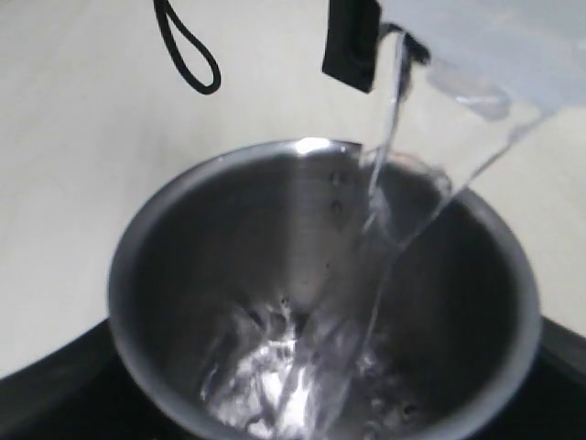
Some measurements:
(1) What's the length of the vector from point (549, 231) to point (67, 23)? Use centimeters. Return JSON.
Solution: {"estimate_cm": 42.7}
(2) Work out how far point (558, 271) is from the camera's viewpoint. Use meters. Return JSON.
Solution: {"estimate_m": 0.209}
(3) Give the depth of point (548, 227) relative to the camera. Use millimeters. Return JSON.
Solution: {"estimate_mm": 232}
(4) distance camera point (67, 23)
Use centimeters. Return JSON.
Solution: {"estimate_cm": 42.1}
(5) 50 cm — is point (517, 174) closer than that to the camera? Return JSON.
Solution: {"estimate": true}
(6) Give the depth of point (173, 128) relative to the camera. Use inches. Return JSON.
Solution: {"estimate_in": 11.5}
